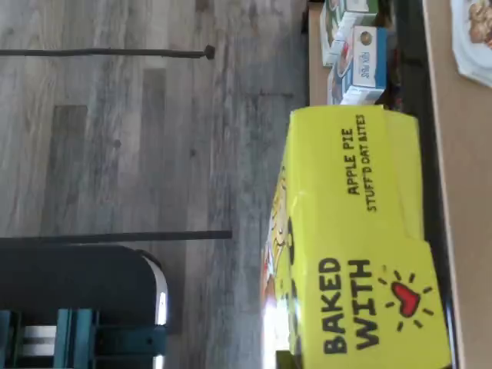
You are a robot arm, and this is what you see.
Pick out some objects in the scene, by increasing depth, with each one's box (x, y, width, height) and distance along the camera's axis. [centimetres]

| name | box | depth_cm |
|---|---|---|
| blue and white box | [327, 26, 60, 79] | 85.0 |
| green and white box | [320, 0, 58, 67] | 93.5 |

